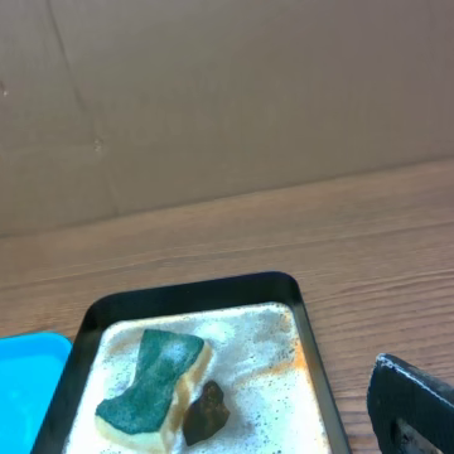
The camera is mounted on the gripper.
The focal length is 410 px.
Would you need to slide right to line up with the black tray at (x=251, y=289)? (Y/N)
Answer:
Y
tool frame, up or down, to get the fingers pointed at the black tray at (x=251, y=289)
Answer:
down
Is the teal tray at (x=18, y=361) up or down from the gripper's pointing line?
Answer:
down
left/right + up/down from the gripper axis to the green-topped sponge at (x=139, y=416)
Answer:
left 2.1 centimeters, down 15.3 centimeters
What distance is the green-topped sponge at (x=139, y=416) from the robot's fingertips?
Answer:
19.4 centimeters
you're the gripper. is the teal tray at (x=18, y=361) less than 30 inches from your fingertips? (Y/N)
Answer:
Y
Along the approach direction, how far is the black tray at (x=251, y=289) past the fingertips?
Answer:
23.8 centimeters
